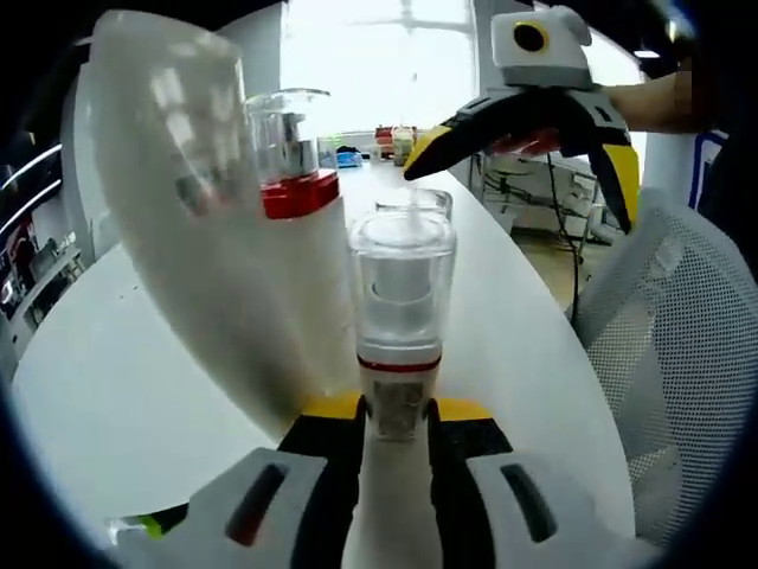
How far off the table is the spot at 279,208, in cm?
12.4 centimetres.
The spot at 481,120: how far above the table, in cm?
16.3 centimetres.
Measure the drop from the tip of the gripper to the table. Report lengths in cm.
3.6 centimetres.
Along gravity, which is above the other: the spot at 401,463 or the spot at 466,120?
The spot at 466,120.
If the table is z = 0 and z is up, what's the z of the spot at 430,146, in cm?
13.8 centimetres.
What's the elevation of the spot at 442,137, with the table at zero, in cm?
14.5 centimetres.
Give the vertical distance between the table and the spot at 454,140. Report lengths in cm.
14.4 centimetres.
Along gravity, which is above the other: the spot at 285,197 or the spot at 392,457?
The spot at 285,197.
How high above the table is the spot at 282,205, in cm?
12.5 centimetres.
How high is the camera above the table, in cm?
14.9 centimetres.
